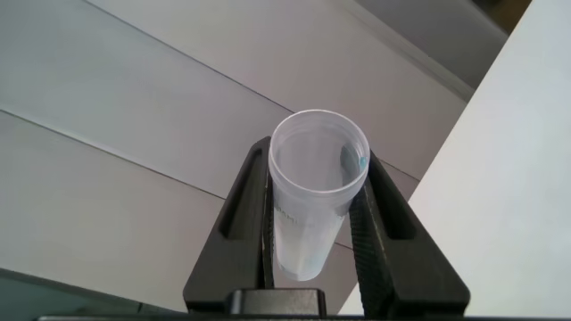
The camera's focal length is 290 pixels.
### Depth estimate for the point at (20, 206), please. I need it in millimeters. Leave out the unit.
835

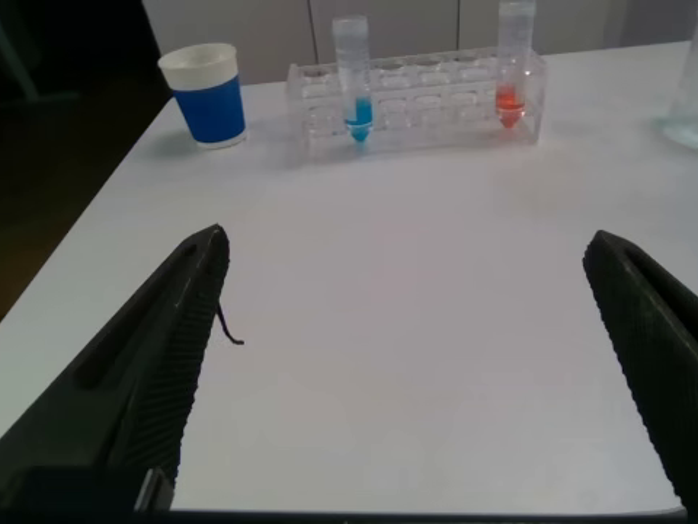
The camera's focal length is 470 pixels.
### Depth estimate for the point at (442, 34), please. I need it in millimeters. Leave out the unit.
1276

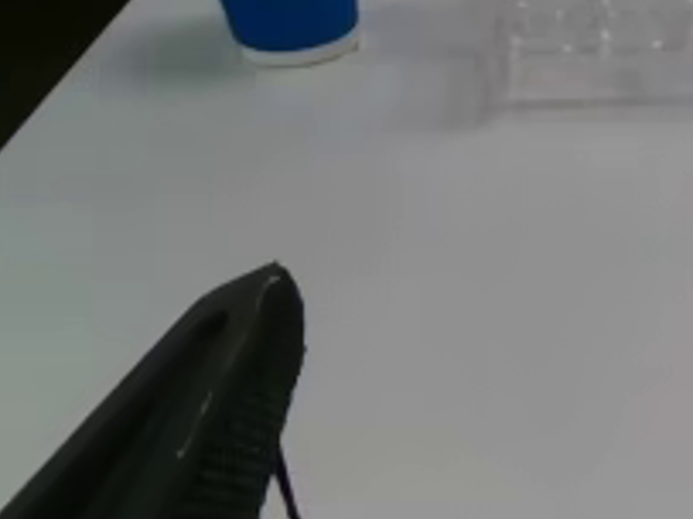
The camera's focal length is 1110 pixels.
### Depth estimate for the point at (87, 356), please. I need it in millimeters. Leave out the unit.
382

